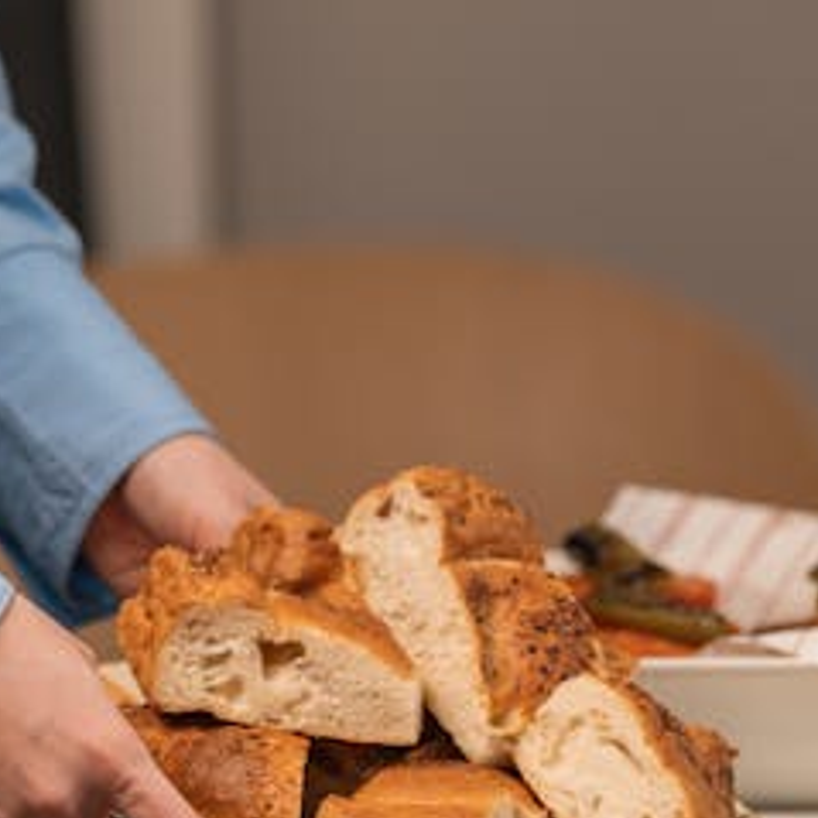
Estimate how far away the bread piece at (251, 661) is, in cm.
208.8
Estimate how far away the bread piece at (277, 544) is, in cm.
215.0
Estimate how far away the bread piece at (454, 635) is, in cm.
210.2
